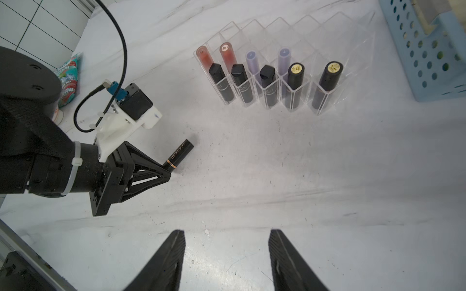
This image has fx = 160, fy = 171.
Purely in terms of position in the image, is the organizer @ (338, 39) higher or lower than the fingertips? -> In the image, the organizer @ (338, 39) appears higher than the fingertips.
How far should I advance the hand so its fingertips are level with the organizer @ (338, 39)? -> Around 26.6 cm forward.
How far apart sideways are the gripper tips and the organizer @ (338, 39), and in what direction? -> About 19.3 cm right, I think.
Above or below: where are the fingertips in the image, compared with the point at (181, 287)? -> The fingertips appear above the point at (181, 287) in the image.
